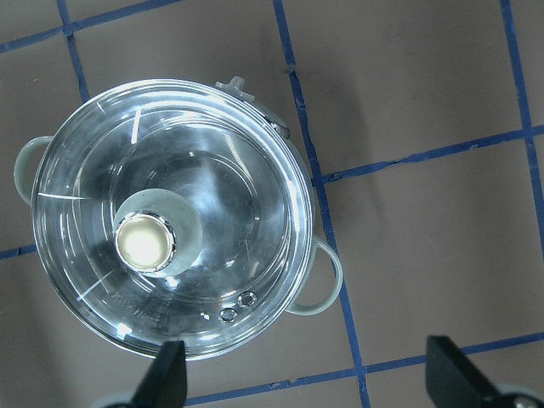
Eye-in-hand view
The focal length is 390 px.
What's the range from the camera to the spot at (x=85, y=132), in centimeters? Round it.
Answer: 34
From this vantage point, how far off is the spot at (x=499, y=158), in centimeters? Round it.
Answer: 44
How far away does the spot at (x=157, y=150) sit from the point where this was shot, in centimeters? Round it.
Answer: 38
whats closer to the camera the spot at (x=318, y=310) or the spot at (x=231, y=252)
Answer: spot at (x=318, y=310)
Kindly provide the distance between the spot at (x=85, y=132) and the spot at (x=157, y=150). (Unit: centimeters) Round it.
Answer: 7
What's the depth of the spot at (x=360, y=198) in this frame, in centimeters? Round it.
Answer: 45
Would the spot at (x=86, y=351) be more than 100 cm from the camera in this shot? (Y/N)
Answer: N.
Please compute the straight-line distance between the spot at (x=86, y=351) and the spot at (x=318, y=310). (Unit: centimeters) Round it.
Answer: 33
